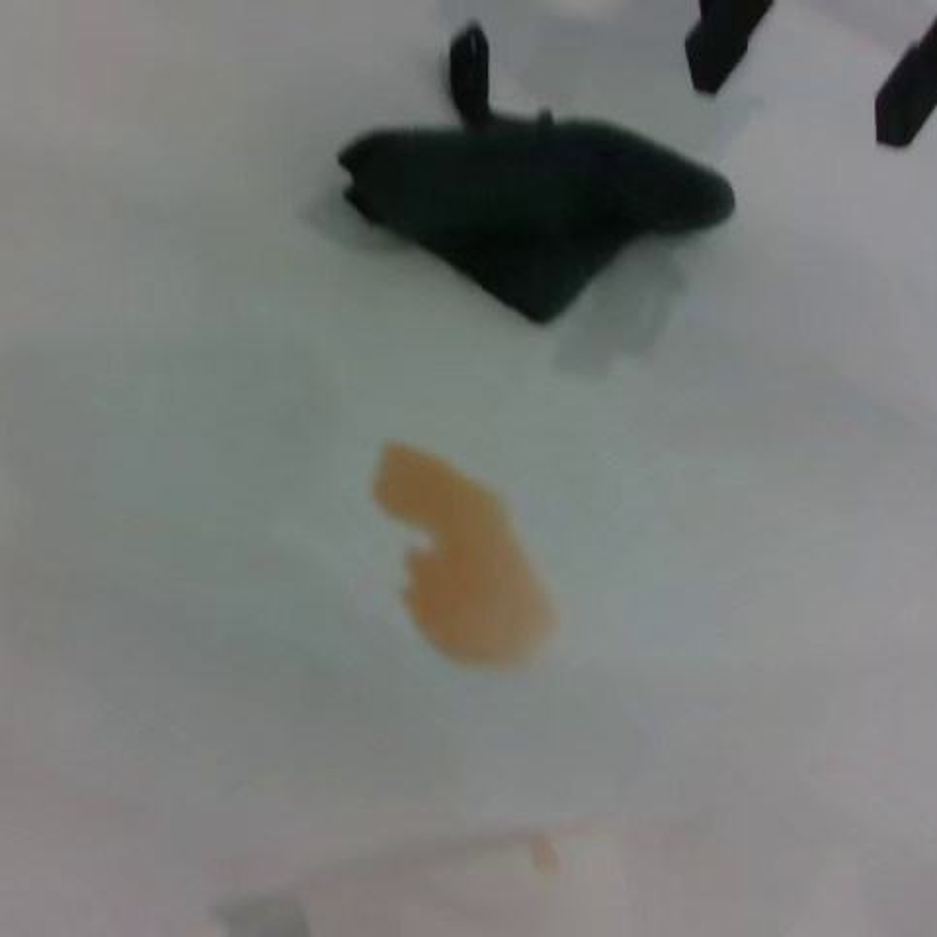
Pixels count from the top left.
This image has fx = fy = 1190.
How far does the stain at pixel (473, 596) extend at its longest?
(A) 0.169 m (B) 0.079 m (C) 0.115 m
(B) 0.079 m
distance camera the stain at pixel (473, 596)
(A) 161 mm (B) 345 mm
(B) 345 mm
